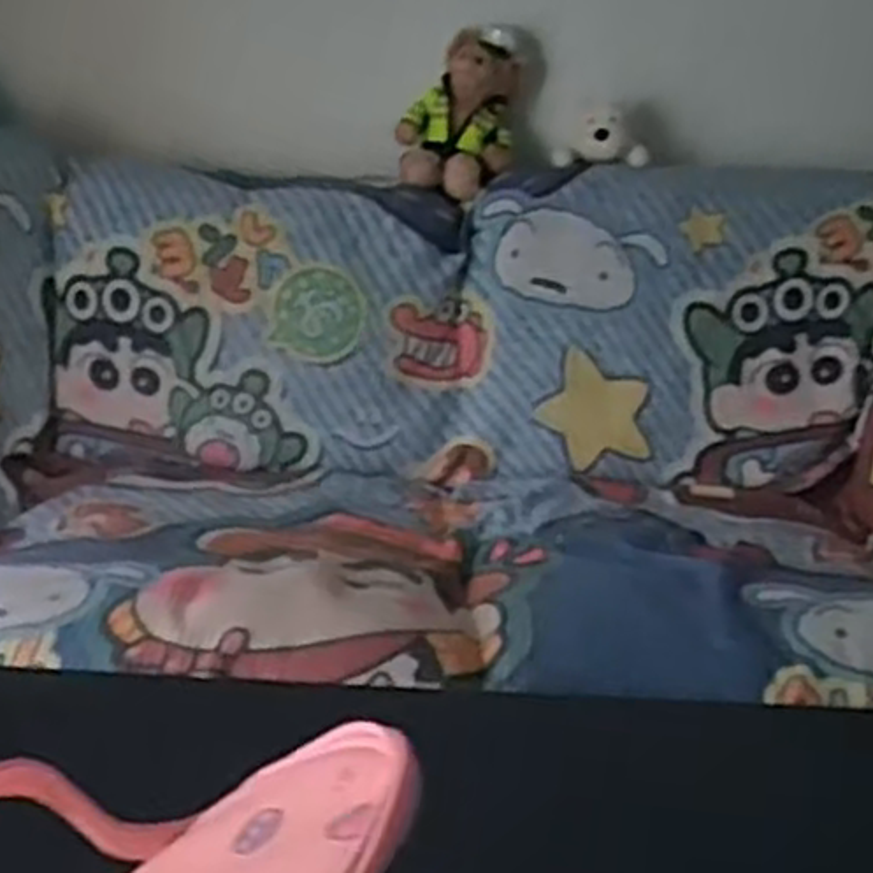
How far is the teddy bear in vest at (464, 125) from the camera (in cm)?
177.2
